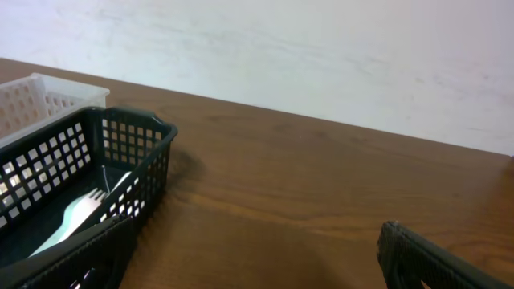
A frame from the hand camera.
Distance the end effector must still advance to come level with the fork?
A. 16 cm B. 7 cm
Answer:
A.
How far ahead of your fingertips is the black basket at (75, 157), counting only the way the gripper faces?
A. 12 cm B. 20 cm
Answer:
B.
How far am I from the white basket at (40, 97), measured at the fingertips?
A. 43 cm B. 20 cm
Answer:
A.
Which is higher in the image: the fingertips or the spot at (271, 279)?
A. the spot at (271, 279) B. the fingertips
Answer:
B.
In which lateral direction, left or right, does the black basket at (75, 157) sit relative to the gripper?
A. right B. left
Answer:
B.
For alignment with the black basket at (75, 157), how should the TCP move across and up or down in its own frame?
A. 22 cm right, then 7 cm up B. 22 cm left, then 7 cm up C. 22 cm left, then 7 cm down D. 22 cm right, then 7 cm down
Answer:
C.
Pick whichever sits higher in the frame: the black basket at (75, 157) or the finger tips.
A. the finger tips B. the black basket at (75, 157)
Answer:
B.
